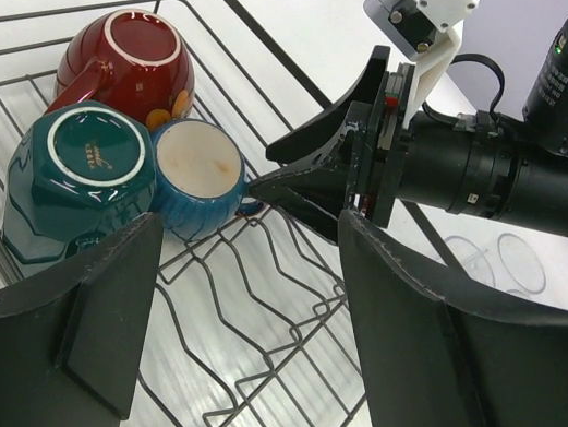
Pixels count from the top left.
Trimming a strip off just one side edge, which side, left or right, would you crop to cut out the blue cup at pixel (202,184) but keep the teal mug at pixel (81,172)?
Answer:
right
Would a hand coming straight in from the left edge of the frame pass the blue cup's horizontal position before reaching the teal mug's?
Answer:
no
